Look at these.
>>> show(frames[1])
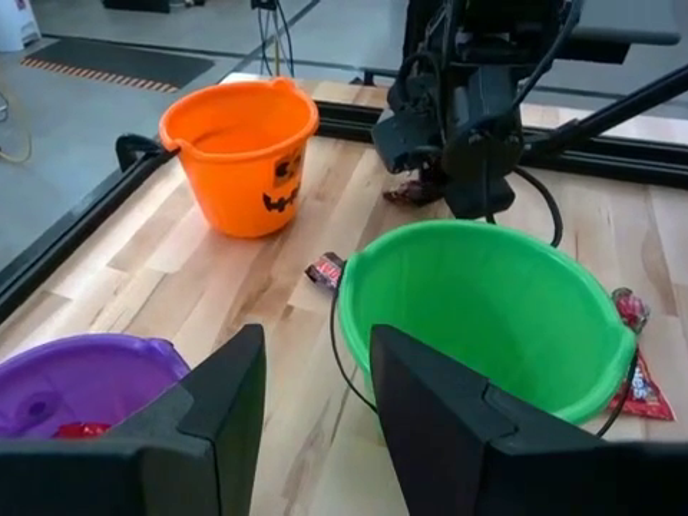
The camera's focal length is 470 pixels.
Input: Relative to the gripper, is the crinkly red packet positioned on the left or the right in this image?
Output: right
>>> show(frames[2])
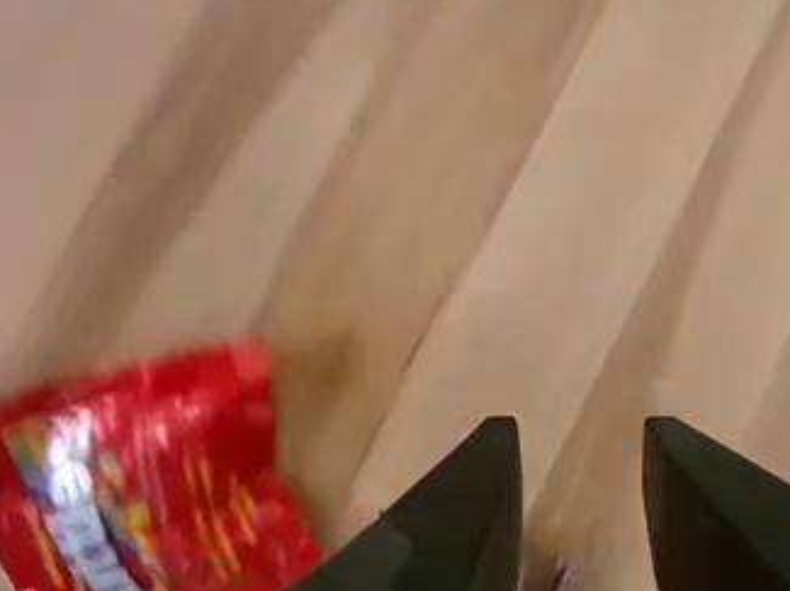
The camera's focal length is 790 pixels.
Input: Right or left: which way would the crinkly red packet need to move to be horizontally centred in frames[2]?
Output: right
